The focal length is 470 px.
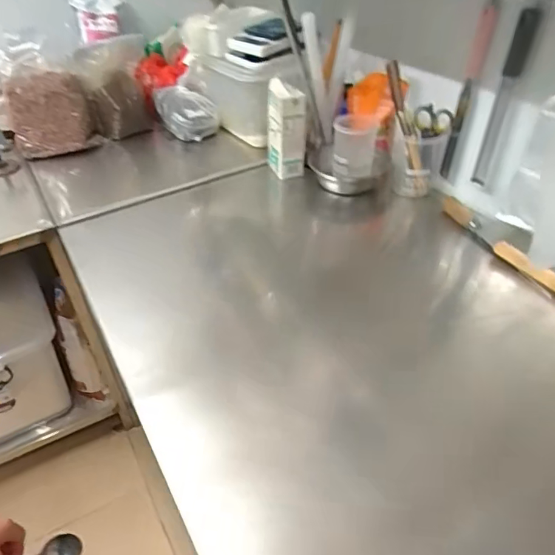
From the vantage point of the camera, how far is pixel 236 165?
125.3cm

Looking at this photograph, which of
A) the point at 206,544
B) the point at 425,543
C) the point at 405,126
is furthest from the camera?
the point at 206,544

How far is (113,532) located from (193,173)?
1056 millimetres

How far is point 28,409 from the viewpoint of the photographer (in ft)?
4.352

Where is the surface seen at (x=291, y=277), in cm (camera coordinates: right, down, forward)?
(3.4, 0.5, 132.8)

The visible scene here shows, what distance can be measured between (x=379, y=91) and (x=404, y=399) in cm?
74.4

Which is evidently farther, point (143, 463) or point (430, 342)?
point (143, 463)

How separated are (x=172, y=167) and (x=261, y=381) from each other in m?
0.692

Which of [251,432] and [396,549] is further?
[251,432]

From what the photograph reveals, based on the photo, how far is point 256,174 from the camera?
48.09 inches

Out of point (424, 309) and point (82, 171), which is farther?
point (82, 171)

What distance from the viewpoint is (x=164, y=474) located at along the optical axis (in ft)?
4.612

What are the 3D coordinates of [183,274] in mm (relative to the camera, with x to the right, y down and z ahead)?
(-301, -7, 1463)

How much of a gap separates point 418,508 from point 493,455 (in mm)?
250

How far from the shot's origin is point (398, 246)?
1140 millimetres

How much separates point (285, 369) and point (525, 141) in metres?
0.836

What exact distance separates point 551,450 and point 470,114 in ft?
2.245

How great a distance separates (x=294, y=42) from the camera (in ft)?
3.898

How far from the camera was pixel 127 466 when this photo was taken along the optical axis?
4.646 feet

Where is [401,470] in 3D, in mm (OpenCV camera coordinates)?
(316, 503, 1221)

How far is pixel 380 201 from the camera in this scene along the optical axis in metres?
1.118

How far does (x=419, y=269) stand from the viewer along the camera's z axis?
1129 mm

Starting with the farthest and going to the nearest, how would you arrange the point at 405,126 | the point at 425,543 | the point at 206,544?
the point at 206,544, the point at 425,543, the point at 405,126
